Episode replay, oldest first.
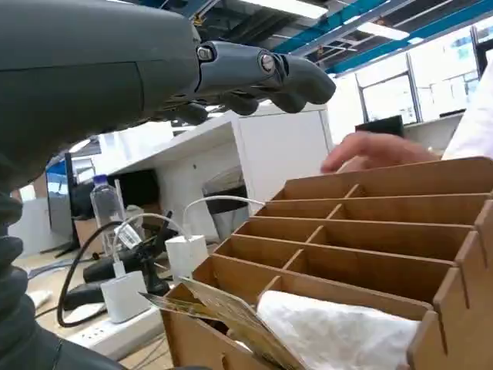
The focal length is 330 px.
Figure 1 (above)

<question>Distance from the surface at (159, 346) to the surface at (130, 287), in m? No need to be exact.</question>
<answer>Approximately 0.07 m.</answer>
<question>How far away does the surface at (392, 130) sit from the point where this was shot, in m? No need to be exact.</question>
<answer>Approximately 2.51 m.</answer>
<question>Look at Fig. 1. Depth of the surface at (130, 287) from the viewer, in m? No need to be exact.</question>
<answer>Approximately 0.35 m.</answer>
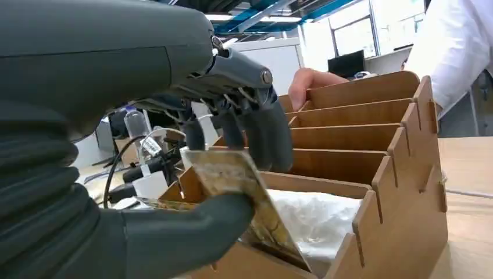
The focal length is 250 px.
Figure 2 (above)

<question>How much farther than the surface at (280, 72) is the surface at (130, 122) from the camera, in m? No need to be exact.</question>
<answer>Approximately 0.26 m.</answer>
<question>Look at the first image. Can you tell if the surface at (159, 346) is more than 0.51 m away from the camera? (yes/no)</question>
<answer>No.</answer>
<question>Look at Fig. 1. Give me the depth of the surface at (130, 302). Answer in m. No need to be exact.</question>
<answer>Approximately 0.35 m.</answer>
